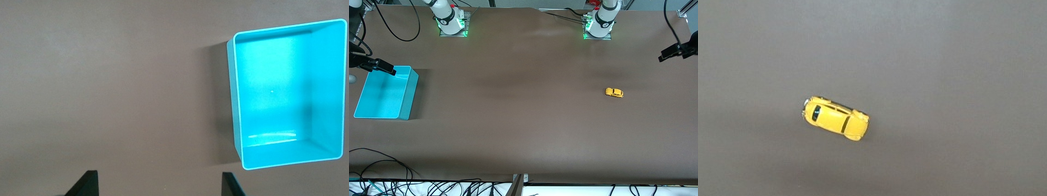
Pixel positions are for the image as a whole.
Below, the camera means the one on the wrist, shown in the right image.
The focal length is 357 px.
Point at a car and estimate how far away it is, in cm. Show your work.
Pixel: (835, 118)
Edges: (804, 106), (866, 129)
Apparent span = √((866 − 804)² + (129 − 106)²) = 66 px
True span ≈ 10.6 cm
Distance = focal length × true span / apparent span = 357 × 10.6 / 66 = 57.3 cm
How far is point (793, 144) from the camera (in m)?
0.611
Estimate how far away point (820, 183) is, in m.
0.627
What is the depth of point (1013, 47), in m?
0.568
